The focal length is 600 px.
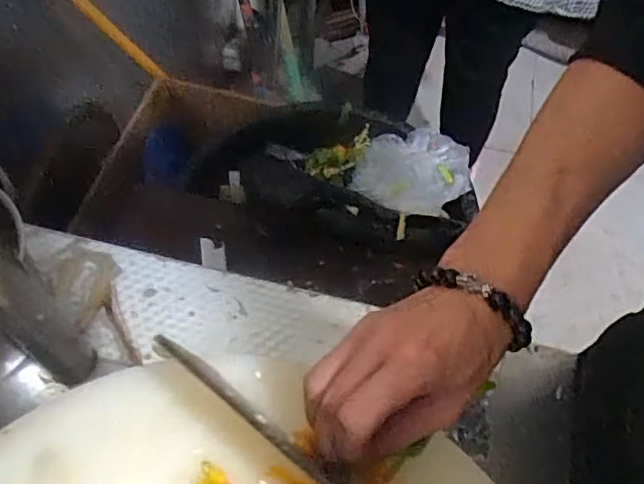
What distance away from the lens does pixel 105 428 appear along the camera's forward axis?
37.5cm

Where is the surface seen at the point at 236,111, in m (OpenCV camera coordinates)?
(-0.139, -0.212, 0.974)

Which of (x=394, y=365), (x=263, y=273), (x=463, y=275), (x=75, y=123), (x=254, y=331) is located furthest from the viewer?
(x=75, y=123)

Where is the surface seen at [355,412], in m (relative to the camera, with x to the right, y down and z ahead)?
(0.017, 0.089, 0.312)

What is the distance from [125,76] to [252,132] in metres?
0.258

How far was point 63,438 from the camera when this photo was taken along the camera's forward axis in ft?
1.220

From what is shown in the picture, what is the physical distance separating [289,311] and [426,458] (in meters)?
0.205

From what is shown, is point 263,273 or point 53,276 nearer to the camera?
point 53,276

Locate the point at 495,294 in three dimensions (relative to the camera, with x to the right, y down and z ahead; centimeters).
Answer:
(10.1, 3.0, 34.8)

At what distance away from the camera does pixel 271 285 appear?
56.0 centimetres

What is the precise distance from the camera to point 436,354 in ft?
1.039

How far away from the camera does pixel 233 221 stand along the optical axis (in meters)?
0.791

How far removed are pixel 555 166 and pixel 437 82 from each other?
1.292 metres

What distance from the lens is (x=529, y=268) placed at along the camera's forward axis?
0.354 m

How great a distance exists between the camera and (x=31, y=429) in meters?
0.374

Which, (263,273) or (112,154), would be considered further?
(112,154)

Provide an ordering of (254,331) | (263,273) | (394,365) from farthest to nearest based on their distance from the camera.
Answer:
(263,273) → (254,331) → (394,365)

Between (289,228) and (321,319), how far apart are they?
25.1cm

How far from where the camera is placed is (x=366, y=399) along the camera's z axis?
0.313m

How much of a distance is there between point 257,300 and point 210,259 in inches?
9.76

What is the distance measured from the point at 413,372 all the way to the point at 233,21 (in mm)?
1511

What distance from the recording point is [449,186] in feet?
2.835

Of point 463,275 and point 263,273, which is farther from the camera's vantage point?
point 263,273
